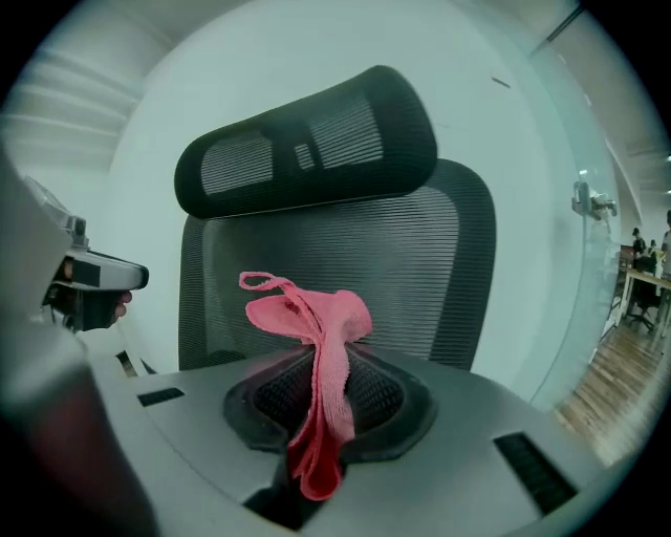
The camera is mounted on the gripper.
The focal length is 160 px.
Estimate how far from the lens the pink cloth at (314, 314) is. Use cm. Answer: 10.1cm
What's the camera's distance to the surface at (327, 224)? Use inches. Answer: 7.4in
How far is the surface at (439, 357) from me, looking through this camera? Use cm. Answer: 13.2cm
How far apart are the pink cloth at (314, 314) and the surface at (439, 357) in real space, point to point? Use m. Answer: 0.140m
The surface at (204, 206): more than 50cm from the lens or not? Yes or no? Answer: no
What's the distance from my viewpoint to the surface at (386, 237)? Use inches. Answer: 6.6in
